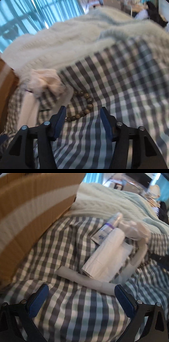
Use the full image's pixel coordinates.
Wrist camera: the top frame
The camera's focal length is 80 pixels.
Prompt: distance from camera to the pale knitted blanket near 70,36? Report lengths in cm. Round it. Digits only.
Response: 28

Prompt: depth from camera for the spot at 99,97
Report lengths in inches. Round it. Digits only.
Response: 6

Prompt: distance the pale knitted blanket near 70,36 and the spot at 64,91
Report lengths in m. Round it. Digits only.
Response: 0.25

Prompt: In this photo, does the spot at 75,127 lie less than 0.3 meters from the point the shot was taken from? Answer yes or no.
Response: yes

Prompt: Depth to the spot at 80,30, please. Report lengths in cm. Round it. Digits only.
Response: 28

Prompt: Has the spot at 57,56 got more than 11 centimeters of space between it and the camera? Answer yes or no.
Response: yes

